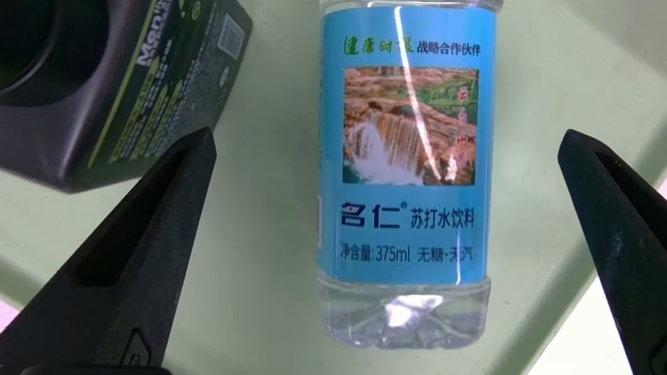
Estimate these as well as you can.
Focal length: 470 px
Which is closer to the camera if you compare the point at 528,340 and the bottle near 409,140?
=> The bottle near 409,140.
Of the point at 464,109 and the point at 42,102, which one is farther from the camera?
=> The point at 464,109.
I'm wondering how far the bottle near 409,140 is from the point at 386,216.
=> 0.023 meters.
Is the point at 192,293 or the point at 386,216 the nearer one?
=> The point at 386,216.
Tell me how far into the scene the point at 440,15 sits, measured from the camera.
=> 0.131 meters.
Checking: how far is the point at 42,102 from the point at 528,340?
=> 0.197 meters.
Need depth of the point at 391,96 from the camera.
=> 0.135 meters.
